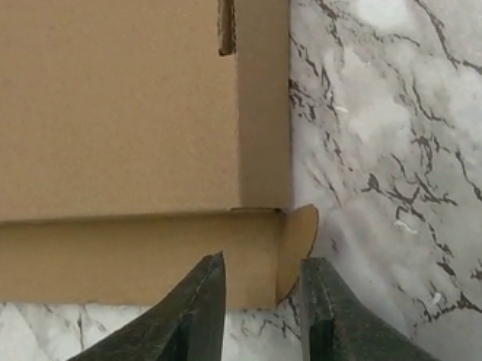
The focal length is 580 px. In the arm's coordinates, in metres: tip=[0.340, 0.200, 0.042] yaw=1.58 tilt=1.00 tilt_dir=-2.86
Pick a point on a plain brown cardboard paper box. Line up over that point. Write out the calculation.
Plain brown cardboard paper box: pixel (28, 18)
Where the gripper would land: (291, 262)
Gap right in the picture ~ -0.078 m
Gap up in the picture ~ 0.077 m
Picture right, in the arm's axes = (cos(yaw), sin(yaw)) = (cos(1.58), sin(1.58)) = (-0.009, 1.000)
Picture up, in the arm's axes = (-sin(yaw), cos(yaw)) = (-1.000, -0.009)
Move = gap right * picture right + gap up * picture up = -0.078 * (-0.009, 1.000) + 0.077 * (-1.000, -0.009) = (-0.076, -0.079) m
New position = tip + move = (0.340, 0.200) + (-0.076, -0.079) = (0.264, 0.121) m
Length of the move = sqrt((-0.076)**2 + (-0.079)**2) = 0.110 m
Lined up before the move (within 0.02 m)? 0.110 >= 0.02, so no
